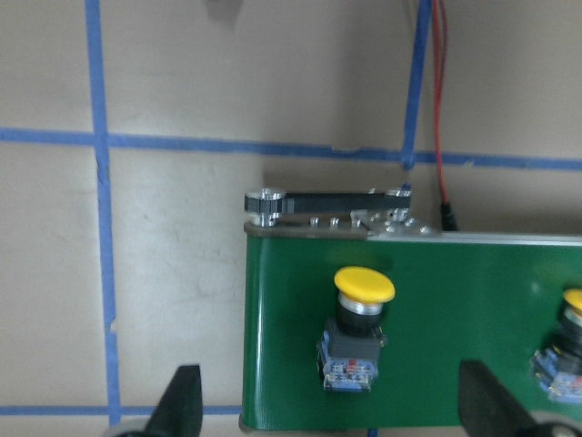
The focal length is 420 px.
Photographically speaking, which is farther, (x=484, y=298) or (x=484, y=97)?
(x=484, y=97)

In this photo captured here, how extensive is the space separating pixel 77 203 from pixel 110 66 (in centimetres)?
10.6

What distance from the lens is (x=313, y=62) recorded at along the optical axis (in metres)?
0.32

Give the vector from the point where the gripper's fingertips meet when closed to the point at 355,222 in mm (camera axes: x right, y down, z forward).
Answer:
(29, -56, 125)

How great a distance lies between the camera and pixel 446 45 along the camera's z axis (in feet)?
1.06

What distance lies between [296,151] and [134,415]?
274 mm

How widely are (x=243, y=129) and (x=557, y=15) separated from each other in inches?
10.21

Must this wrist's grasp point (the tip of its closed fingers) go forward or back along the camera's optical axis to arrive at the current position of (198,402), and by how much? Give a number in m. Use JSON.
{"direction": "back", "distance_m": 0.019}

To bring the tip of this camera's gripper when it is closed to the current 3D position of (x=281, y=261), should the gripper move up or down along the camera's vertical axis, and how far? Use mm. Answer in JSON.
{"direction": "up", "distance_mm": 30}

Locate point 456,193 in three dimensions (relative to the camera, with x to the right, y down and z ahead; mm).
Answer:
(137, -22, 354)

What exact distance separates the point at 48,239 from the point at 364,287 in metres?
0.25

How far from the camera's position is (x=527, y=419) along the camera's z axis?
110 mm

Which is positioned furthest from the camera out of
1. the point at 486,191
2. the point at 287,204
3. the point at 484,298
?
the point at 486,191

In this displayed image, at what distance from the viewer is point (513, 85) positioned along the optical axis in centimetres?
33.5

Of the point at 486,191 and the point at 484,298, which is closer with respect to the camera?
the point at 484,298

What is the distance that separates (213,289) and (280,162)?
12.0cm

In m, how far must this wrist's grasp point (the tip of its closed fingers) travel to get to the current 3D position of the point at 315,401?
0.16

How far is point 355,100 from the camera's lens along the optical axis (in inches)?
12.87

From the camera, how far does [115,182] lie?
325 mm

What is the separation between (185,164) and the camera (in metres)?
0.33

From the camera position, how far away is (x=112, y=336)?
356 mm

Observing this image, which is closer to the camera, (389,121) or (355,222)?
(355,222)

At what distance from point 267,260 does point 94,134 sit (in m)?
0.17

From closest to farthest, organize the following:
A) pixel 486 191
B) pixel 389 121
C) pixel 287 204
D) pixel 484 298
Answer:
pixel 287 204 → pixel 484 298 → pixel 389 121 → pixel 486 191

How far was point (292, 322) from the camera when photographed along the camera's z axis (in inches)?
11.36

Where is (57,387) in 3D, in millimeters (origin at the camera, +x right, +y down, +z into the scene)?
(-204, 144, 363)

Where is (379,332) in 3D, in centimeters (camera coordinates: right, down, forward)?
(5.6, 7.4, 27.6)
